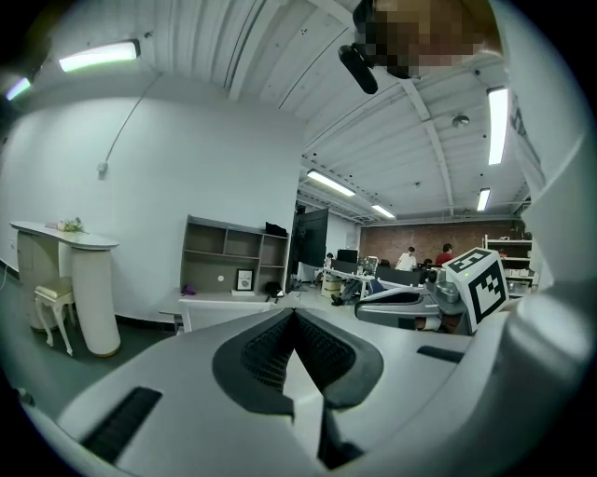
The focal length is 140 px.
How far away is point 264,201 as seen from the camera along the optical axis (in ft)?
4.34

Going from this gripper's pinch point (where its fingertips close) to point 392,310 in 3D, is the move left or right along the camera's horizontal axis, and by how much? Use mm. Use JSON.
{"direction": "right", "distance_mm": 105}

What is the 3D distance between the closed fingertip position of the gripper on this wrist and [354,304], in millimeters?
3533

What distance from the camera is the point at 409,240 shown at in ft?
14.10

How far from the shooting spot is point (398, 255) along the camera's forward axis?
4.52m

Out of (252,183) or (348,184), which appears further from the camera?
(348,184)

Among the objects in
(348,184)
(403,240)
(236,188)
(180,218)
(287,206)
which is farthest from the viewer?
(403,240)

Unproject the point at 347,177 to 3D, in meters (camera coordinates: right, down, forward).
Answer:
(1.166, -1.398, 2.924)

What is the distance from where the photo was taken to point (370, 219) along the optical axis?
508.1 cm

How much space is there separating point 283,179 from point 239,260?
3.070ft

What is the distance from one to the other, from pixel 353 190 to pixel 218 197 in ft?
8.22

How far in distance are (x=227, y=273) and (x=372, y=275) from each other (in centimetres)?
271.8

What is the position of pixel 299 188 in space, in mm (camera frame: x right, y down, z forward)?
(103, -1291, 3463)

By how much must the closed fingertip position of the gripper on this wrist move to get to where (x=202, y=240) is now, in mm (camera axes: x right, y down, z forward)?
(-766, -39, 917)

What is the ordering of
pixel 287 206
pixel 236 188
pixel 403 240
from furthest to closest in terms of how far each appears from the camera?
1. pixel 403 240
2. pixel 287 206
3. pixel 236 188

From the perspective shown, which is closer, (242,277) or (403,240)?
(242,277)

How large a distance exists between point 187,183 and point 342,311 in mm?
3163

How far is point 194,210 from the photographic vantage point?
1004mm

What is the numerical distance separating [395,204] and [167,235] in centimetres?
517.4

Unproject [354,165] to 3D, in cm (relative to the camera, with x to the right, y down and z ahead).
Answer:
(115.7, -145.0, 245.1)

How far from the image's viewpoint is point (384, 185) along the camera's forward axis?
9.669ft

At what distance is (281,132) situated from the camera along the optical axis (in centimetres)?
140.4

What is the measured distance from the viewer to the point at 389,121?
131.0 centimetres

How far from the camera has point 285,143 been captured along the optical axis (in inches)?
56.64

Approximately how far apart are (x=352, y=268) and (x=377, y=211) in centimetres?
295.5

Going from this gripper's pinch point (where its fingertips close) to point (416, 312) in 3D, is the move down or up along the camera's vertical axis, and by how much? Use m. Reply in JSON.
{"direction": "down", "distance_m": 0.028}

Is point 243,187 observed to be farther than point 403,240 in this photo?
No
